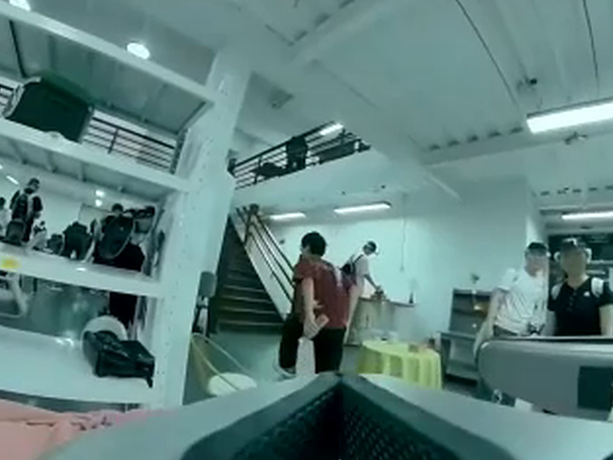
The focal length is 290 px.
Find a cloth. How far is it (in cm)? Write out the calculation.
Pixel: (394, 359)
Opposite edges: (361, 353), (442, 371)
Apparent size = sqrt((442 - 361)^2 + (371 - 353)^2) = 83 px
Actual size: about 58.3 cm
Depth = focal length * actual size / apparent size = 290 * 58.3 / 83 = 203.7 cm
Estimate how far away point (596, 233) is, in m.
3.515
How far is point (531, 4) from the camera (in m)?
1.375
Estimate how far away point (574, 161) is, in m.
2.750
